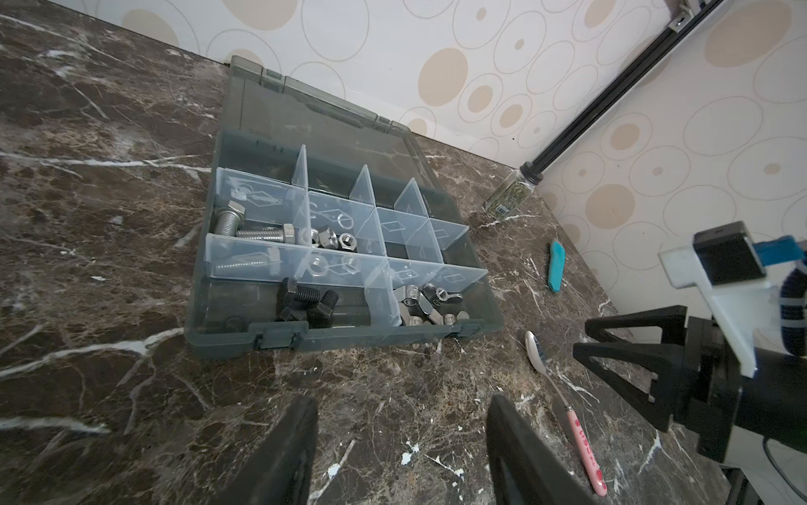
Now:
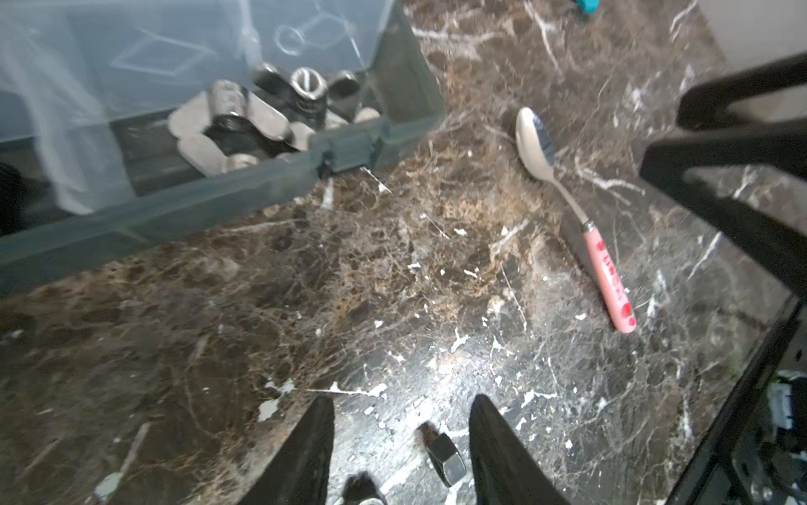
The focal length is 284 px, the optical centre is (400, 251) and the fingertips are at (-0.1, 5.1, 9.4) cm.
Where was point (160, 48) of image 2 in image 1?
[406, 271]
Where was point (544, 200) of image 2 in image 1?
[542, 386]
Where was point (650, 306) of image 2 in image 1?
[615, 485]
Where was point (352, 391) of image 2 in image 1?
[446, 466]
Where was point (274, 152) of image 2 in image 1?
[424, 319]
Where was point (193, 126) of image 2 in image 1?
[398, 298]
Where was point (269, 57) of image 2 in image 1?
[431, 281]
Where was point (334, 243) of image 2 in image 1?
[441, 372]
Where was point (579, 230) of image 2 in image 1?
[563, 410]
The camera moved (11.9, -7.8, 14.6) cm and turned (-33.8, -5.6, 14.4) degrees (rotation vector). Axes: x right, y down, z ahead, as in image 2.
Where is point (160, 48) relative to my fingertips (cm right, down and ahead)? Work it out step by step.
In image 1: (406, 271)
Lens distortion: small
Without the rotation = (406, 271) rotated by (33.8, 5.6, -14.4) degrees = (419, 83)
Shift in x = 419 - 160 = 259 px
Pixels from centre = 419 - 400 = 19 px
Depth = (focal length · move right - pixels from centre · move ahead) / shift = (284 · 11.9 - 19 · 14.6) / 259 = (3379.6 - 277.4) / 259 = 3102.2 / 259 = 12.0 cm
Right of the camera ≈ -10.2 cm
Down from the camera ≈ -8.1 cm
From the fingertips = (right, down, depth) - fingertips = (-10.2, -8.1, 12.0) - (-0.1, 5.1, 9.4) = (-10.1, -13.2, 2.6) cm
Is that point where the fingertips would close? no
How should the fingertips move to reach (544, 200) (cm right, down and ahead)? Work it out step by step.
In image 1: (542, 386)
Lens distortion: small
Without the rotation = (542, 386) rotated by (33.8, 5.6, -14.4) degrees = (578, 171)
Shift in x = 578 - 544 = 34 px
Pixels from centre = 578 - 400 = 178 px
Depth = (focal length · move right - pixels from centre · move ahead) / shift = (284 · 11.9 - 178 · 14.6) / 34 = (3379.6 - 2598.8) / 34 = 780.8 / 34 = 23.0 cm
Right of the camera ≈ 11.8 cm
Down from the camera ≈ -3.8 cm
From the fingertips = (right, down, depth) - fingertips = (11.8, -3.8, 23.0) - (-0.1, 5.1, 9.4) = (11.9, -8.9, 13.6) cm
Is that point where the fingertips would close? no
